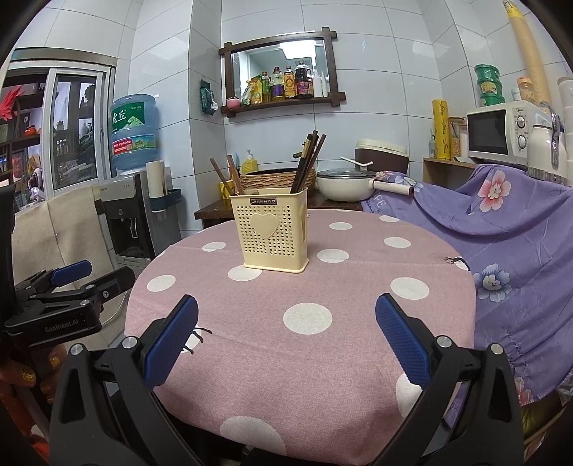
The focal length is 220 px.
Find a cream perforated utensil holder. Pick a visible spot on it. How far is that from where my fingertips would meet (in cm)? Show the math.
Where the fingertips would meet: pixel (287, 292), depth ≈ 12.9 cm
Cream perforated utensil holder: pixel (271, 217), depth ≈ 40.4 cm
Ahead = object depth - fingertip depth = 40.4 - 12.9 = 27.5 cm
Right of the fingertips ≈ -2.7 cm
Down from the fingertips ≈ -6.1 cm
Distance = √(ahead² + right² + down²) = √(27.5² + (-2.7)² + (-6.1)²) = 28.3 cm
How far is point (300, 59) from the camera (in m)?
1.110
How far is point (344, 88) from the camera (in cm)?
112.3
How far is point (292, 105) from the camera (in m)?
1.217
